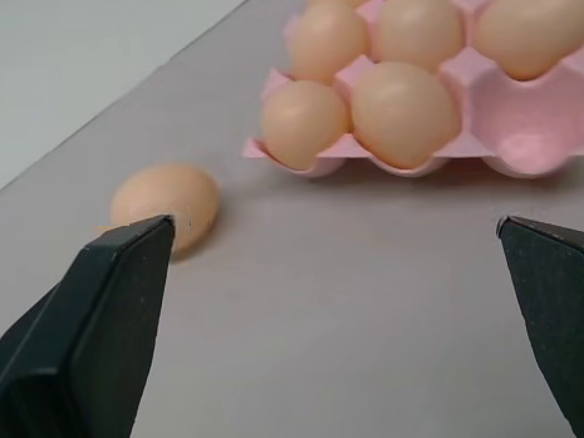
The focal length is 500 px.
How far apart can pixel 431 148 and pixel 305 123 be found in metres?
0.049

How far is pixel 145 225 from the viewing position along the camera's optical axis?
3.62 inches

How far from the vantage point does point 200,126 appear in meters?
0.269

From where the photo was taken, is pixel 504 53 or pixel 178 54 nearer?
pixel 504 53

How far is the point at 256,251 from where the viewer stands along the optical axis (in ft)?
0.675

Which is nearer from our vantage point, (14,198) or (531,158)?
(531,158)

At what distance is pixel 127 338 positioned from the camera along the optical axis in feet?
0.246

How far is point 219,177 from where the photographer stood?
0.240m

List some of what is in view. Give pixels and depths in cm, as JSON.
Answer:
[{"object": "egg", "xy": [165, 202], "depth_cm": 19.9}]

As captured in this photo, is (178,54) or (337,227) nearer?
(337,227)

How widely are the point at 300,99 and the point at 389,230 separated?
0.208 feet

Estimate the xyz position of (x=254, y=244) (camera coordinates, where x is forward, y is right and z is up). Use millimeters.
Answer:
(209, -16, -11)

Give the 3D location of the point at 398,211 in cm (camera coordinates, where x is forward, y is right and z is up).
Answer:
(19.9, 4.3, 0.3)

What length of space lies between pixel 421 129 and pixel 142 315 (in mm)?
132

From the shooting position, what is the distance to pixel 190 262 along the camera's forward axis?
0.694ft

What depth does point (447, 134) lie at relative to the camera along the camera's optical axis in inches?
7.27

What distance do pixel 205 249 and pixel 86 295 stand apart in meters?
0.148

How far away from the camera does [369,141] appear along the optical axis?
0.191 metres
